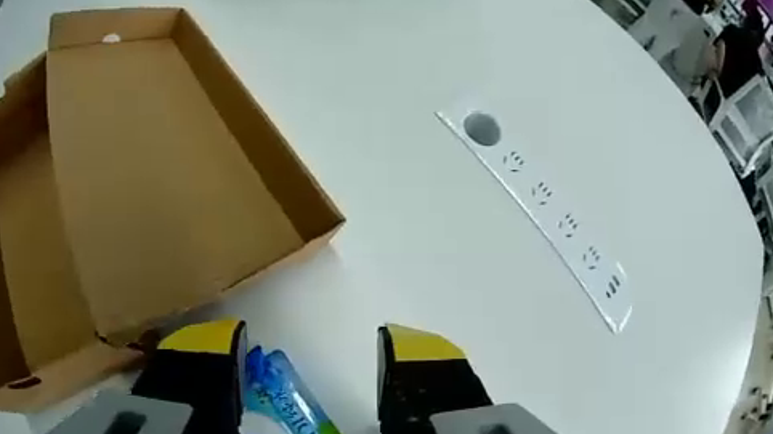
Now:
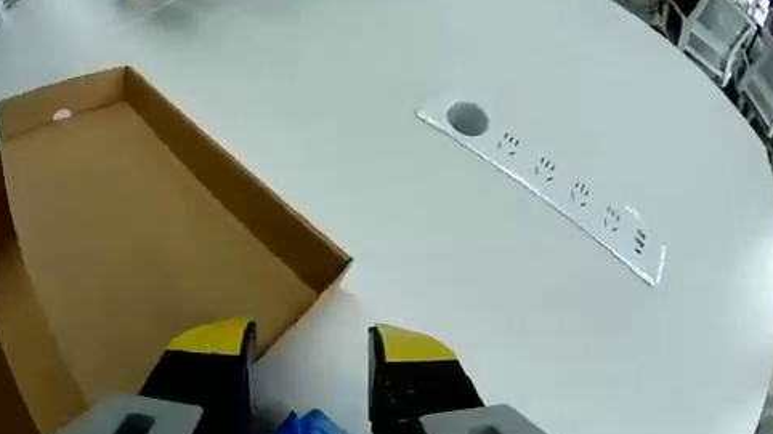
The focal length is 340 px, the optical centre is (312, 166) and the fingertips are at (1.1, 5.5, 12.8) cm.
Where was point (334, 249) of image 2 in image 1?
[332, 208]
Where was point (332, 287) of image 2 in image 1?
[320, 240]
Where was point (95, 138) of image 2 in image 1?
[138, 66]
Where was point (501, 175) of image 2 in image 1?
[499, 188]
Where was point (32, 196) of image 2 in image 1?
[73, 104]
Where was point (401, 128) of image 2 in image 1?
[420, 124]
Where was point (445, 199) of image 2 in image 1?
[443, 193]
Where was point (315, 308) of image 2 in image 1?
[299, 254]
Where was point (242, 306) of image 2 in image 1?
[236, 245]
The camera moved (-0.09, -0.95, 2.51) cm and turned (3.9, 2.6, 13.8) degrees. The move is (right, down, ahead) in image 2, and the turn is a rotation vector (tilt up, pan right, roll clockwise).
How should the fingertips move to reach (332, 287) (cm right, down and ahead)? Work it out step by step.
In image 1: (320, 240)
Lens distortion: too large to triangulate
Estimated depth ≈ 19.0 cm
Right of the camera ≈ 1.2 cm
Down from the camera ≈ 7.1 cm
From the fingertips = (right, down, depth) − fingertips = (1.2, 7.1, 19.0) − (1.1, 5.5, 12.8) = (0.1, 1.6, 6.2) cm
If I closed now, would that point be between the fingertips? no
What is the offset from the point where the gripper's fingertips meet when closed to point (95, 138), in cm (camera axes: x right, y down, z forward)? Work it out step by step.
In image 1: (138, 66)
Lens distortion: too large to triangulate
Estimated depth ≈ 26.6 cm
Right of the camera ≈ -19.9 cm
Down from the camera ≈ -2.6 cm
From the fingertips = (right, down, depth) − fingertips = (-19.9, -2.6, 26.6) − (1.1, 5.5, 12.8) = (-21.0, -8.1, 13.8) cm
If I closed now, would that point be between the fingertips? no
